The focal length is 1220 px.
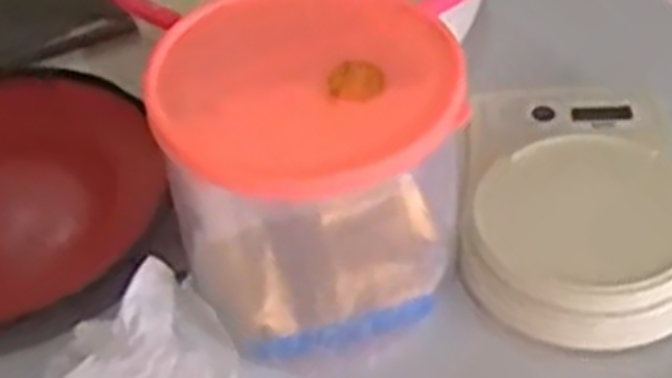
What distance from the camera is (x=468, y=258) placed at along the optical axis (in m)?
0.627

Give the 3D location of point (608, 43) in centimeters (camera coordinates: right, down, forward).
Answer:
(17.6, -9.4, 78.1)

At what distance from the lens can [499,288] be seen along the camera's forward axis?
2.037ft

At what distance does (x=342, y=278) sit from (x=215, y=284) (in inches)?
2.49

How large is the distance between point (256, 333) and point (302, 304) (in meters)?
0.029

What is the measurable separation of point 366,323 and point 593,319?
0.377 feet

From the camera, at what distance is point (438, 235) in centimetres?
62.0

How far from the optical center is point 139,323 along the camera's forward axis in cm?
61.2

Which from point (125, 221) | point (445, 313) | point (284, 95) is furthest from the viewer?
point (125, 221)

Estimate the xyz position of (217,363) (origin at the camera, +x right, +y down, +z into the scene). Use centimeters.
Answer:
(-5.9, 8.8, 61.6)

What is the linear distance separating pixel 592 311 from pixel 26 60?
0.430m

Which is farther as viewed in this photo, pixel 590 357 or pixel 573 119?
pixel 573 119

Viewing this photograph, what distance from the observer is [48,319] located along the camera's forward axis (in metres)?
0.637

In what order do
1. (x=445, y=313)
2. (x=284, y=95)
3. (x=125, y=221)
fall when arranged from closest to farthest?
1. (x=284, y=95)
2. (x=445, y=313)
3. (x=125, y=221)

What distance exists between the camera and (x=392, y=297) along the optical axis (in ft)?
2.039

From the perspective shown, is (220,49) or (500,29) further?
(500,29)

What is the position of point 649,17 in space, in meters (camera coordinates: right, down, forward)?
(0.202, -0.110, 0.778)

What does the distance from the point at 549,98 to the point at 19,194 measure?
0.317 m

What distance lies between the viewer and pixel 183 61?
22.24 inches

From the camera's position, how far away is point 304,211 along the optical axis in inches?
23.65

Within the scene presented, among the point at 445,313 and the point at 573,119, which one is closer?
the point at 445,313

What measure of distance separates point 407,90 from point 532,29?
0.238 metres

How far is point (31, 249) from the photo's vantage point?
71.0 cm
